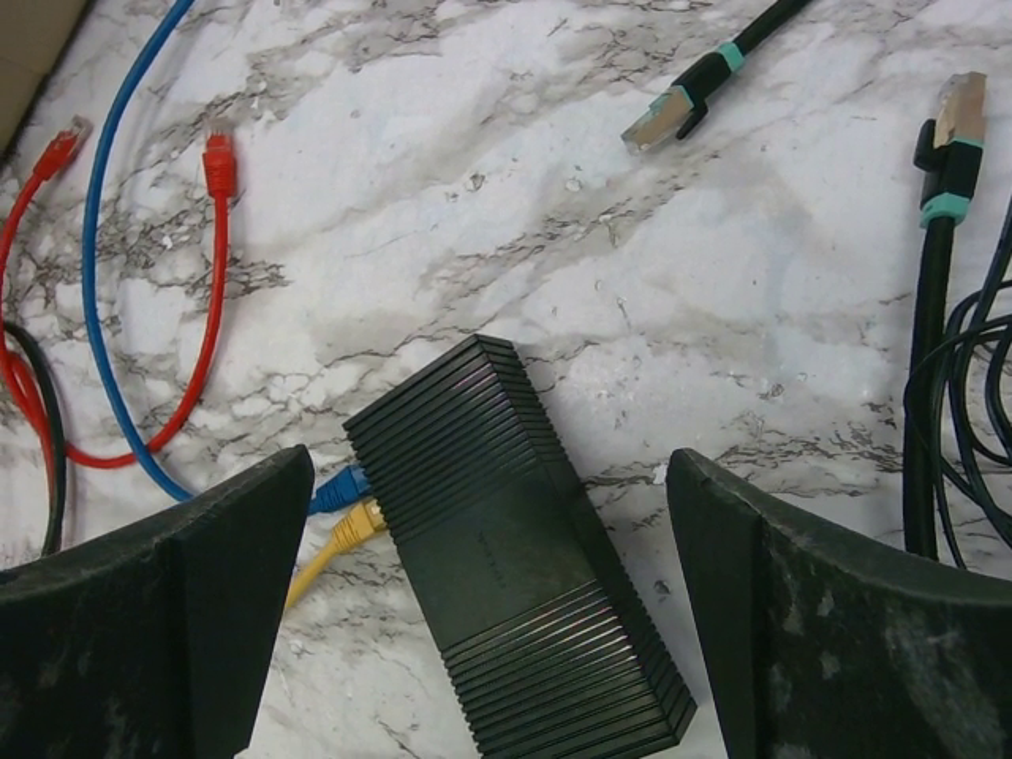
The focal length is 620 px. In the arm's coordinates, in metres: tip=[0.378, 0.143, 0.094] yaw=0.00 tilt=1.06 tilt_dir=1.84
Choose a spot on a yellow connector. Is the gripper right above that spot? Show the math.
Yellow connector: at (356, 528)
Spot straight below the gripper: (591, 465)
Offset right in the picture ~ -0.090 m
Offset up in the picture ~ -0.024 m
Picture right, in the arm's axes = (cos(yaw), sin(yaw)) = (cos(0.00), sin(0.00)) = (1.000, 0.000)
Picture up, in the arm's axes = (-sin(yaw), cos(yaw)) = (0.000, 1.000)
Move = offset right * picture right + offset up * picture up = -0.090 * (1.000, 0.000) + (-0.024) * (0.000, 1.000) = (-0.090, -0.024) m
Goal = tip + move = (0.378, 0.143) + (-0.090, -0.024) = (0.288, 0.119) m
Length of the move = sqrt((-0.090)**2 + (-0.024)**2) = 0.093 m
Lined up (within 0.02 m)? 0.093 >= 0.02, so no
